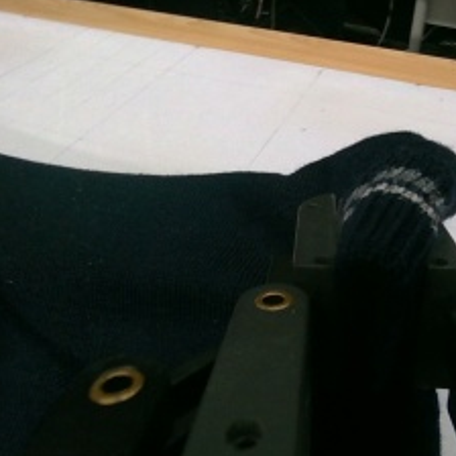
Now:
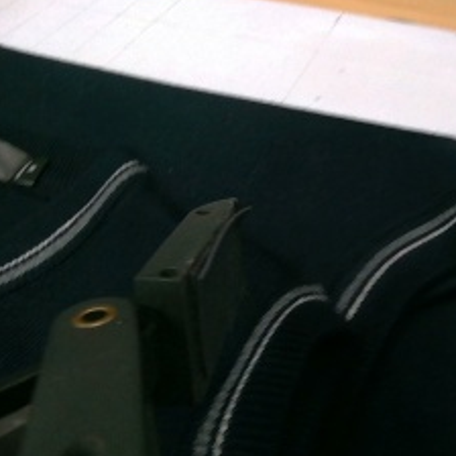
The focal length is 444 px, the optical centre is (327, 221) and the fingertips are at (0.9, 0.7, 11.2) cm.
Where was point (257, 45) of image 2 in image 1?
[253, 90]
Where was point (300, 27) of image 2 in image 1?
[288, 78]
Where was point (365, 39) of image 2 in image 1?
[342, 88]
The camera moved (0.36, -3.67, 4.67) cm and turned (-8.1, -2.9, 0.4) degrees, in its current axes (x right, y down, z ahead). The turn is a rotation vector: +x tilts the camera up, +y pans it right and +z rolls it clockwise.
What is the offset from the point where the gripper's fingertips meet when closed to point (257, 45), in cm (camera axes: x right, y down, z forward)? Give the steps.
In image 1: (253, 90)
Lens distortion: small
Corrected for the turn = (253, 90) rotated by (8.1, 2.9, -0.4) degrees = (271, 20)
Disparity in y = 20 - 45 = -25 px
Pixels from centre = 20 - 221 = -201 px
Depth = (focal length * move down - pixels from centre * move ahead) / disparity = (444 * (-3.67) - (-201) * 4.67) / (-25) = (-1629.48 - (-938.67)) / (-25) = -690.81 / (-25) = 27.6 cm
Right of the camera = (x - centre x) * depth / focal length = (257 - 327) * 27.6 / 444 = -4.4 cm
Down from the camera = (y - centre y) * depth / focal length = (45 - 221) * 27.6 / 444 = -10.9 cm
Offset = (right, down, depth) - fingertips = (-4.4, -10.9, 27.6) - (0.9, 0.7, 11.2) = (-5.3, -11.6, 16.4) cm
Would closing now pinch that exact spot? no
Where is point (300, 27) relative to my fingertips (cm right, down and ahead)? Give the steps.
In image 1: (288, 78)
Lens distortion: small
Corrected for the turn = (288, 78) rotated by (8.1, 2.9, -0.4) degrees = (308, 6)
Disparity in y = 6 - 27 = -21 px
Pixels from centre = 6 - 221 = -215 px
Depth = (focal length * move down - pixels from centre * move ahead) / disparity = (444 * (-3.67) - (-215) * 4.67) / (-21) = (-1629.48 - (-1004.05)) / (-21) = -625.43 / (-21) = 29.8 cm
Right of the camera = (x - centre x) * depth / focal length = (300 - 327) * 29.8 / 444 = -1.8 cm
Down from the camera = (y - centre y) * depth / focal length = (27 - 221) * 29.8 / 444 = -13.0 cm
Offset = (right, down, depth) - fingertips = (-1.8, -13.0, 29.8) - (0.9, 0.7, 11.2) = (-2.7, -13.7, 18.6) cm
Would closing now pinch that exact spot? no
